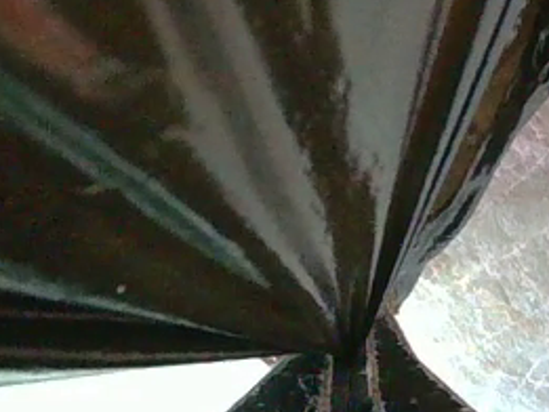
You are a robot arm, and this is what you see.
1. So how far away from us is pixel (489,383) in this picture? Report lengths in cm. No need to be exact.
23 centimetres.
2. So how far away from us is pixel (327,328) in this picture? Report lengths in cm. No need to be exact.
12 centimetres.
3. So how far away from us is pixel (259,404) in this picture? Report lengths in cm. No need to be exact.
9 centimetres.
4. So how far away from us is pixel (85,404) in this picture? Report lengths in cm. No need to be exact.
25 centimetres.
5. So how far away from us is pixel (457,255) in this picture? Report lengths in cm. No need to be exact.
23 centimetres.
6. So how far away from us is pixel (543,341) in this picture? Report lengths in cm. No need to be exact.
22 centimetres.
